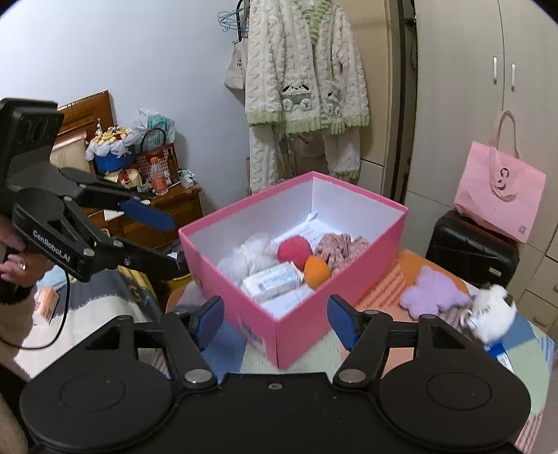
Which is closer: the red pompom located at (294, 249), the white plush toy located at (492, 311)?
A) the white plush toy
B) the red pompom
A
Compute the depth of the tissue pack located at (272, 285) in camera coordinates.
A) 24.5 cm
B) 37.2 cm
B
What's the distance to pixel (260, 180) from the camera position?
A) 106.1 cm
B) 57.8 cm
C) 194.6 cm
A
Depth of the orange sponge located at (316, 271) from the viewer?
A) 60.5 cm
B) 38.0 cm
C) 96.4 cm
B
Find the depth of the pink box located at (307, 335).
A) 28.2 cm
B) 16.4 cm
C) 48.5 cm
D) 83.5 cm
A
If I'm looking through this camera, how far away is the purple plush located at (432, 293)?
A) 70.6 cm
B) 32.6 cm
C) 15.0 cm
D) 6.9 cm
B
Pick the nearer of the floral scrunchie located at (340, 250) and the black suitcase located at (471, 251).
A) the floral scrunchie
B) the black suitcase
A
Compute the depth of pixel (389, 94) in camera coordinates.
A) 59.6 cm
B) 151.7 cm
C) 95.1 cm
C
